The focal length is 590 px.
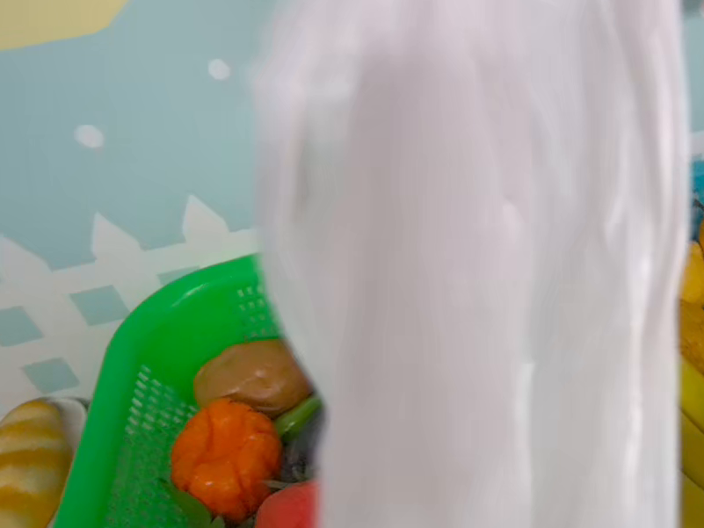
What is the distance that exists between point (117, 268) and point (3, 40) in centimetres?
14.8

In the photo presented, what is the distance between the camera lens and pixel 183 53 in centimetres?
40.7

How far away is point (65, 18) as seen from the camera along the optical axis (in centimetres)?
39.5

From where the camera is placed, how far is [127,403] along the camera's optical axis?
1.393ft

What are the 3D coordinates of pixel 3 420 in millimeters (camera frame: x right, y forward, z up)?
(-248, 520, -113)

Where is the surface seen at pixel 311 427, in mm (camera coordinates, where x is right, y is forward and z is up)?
(-24, 420, -106)

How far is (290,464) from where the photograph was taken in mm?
402

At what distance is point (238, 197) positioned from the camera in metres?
0.462

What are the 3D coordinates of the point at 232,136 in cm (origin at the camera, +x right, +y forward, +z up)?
(-7.2, 43.6, 7.7)

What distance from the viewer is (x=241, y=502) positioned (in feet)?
1.288

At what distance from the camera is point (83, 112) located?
1.396 ft

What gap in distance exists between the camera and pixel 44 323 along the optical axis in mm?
509

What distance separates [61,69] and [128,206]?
8.6cm

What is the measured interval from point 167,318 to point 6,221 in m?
0.108

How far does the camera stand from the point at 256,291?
0.486 metres

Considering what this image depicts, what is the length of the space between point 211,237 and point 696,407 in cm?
36.7
